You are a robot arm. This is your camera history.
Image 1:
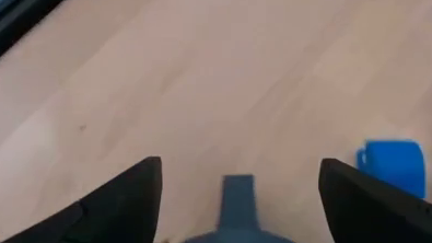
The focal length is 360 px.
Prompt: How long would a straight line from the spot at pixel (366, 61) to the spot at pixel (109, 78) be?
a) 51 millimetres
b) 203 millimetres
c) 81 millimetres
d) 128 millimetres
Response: d

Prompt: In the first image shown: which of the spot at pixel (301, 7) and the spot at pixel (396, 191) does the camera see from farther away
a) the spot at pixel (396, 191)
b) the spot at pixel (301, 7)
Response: b

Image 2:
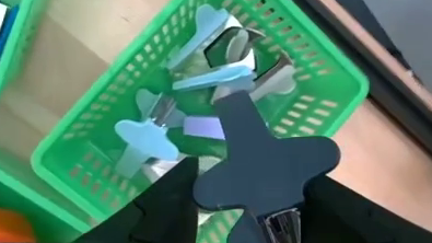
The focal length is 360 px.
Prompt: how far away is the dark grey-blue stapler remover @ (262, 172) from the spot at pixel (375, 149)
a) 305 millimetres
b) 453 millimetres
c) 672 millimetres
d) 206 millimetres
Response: d

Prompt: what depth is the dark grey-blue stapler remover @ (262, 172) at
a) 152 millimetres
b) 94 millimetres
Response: b

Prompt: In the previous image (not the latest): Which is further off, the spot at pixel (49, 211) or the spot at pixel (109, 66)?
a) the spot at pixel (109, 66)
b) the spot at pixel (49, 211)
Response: a

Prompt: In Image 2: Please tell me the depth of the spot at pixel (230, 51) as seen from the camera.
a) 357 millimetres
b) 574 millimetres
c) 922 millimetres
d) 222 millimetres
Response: d

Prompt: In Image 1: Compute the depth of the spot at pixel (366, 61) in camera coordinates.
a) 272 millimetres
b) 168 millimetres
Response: b

